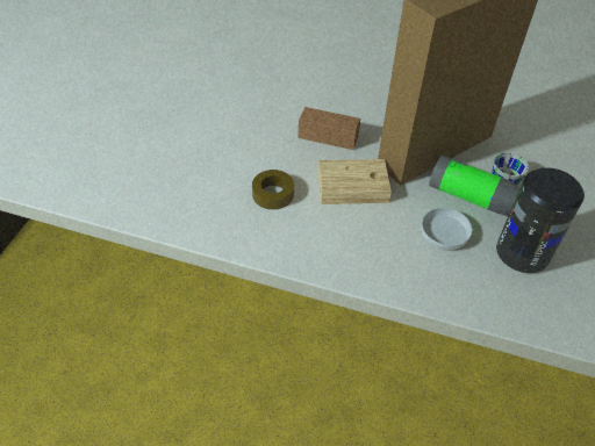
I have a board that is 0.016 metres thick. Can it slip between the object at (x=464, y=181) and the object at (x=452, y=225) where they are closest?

Yes

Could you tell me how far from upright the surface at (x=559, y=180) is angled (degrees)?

90

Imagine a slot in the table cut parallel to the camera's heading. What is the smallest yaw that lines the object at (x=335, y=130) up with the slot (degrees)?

74

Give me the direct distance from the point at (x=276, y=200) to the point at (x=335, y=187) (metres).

0.080

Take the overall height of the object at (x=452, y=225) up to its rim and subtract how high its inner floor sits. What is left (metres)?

0.011

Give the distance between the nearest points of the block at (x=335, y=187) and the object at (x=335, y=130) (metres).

0.043

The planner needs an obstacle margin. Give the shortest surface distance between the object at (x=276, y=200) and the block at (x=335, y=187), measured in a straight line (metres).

0.035

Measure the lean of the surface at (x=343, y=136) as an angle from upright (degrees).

1

